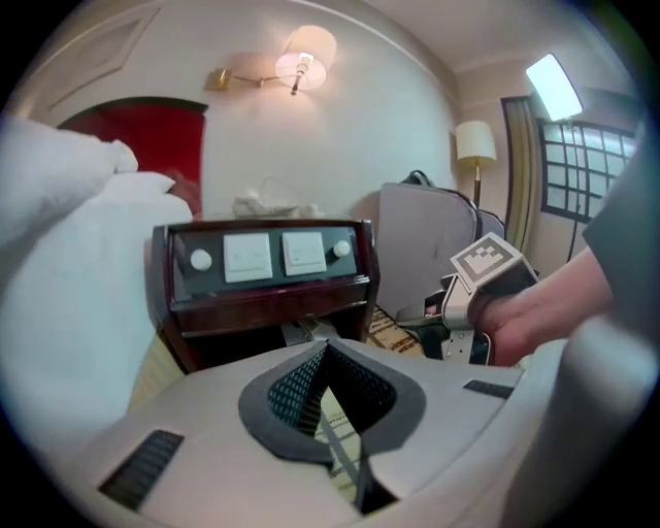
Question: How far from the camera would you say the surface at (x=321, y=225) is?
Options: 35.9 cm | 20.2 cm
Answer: 35.9 cm

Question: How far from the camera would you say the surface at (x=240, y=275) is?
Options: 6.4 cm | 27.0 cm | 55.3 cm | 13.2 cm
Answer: 27.0 cm

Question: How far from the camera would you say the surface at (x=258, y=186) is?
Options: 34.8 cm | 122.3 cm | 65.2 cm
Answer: 65.2 cm

